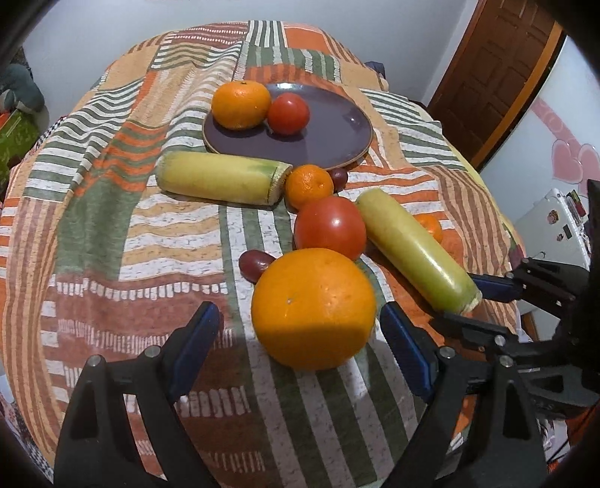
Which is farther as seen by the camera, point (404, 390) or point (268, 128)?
point (268, 128)

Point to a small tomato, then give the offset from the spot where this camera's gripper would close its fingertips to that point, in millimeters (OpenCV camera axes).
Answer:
[288, 113], offset (-13, -164, 77)

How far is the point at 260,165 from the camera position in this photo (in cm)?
15.9

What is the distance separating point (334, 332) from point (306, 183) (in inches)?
4.21

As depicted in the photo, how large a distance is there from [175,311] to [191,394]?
2.02 inches

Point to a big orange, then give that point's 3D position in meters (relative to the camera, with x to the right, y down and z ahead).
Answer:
(313, 308), at (0.005, 0.028, 0.094)

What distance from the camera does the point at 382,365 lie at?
0.114 metres

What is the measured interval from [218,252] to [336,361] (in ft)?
0.344

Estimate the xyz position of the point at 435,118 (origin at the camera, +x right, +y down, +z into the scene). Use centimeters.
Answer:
(125.5, -115.3, 165.9)

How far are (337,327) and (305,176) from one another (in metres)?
0.110

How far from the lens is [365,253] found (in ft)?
0.554

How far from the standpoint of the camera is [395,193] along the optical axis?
0.203m

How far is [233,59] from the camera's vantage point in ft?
1.012

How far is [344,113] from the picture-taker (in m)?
0.260

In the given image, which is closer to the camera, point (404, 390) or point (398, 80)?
point (404, 390)

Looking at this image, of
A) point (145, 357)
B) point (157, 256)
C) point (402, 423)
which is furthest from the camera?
point (157, 256)

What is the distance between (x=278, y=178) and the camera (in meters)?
0.157

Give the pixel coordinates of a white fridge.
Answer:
(551,229)

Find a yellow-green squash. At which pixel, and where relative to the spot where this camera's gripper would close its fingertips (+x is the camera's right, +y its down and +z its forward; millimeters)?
(416, 255), offset (76, -26, 7)

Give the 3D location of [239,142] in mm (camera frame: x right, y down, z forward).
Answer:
(-65, -105, 221)

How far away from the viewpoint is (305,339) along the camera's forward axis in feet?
0.305

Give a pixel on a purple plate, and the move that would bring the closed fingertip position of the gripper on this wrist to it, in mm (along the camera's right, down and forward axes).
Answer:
(338,139), offset (42, -151, 110)

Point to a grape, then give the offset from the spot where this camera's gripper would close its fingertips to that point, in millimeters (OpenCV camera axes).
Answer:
(257, 265), offset (-26, -21, 5)
